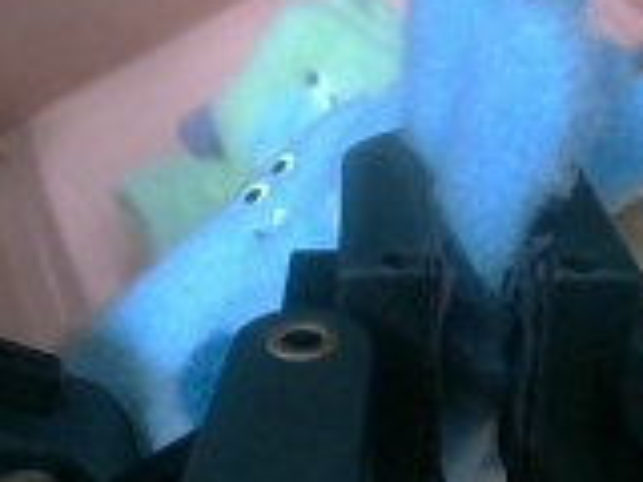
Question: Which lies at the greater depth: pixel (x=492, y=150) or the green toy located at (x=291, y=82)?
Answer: green toy located at (x=291, y=82)

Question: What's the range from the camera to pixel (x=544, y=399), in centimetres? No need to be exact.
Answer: 8

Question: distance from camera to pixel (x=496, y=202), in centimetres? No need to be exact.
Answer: 9

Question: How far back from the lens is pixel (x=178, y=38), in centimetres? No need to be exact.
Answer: 37

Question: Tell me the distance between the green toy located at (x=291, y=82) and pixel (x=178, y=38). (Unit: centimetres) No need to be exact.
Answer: 11

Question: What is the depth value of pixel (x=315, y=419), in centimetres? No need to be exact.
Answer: 6

